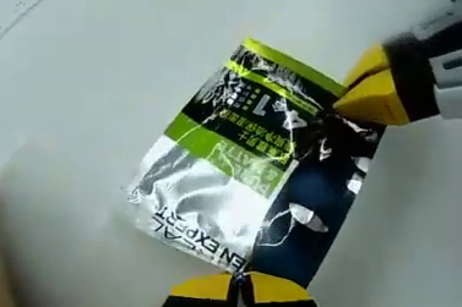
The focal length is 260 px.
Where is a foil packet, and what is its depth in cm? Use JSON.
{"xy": [212, 176], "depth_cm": 13.4}
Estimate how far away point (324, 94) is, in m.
0.160
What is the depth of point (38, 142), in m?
0.143
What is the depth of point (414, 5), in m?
0.276
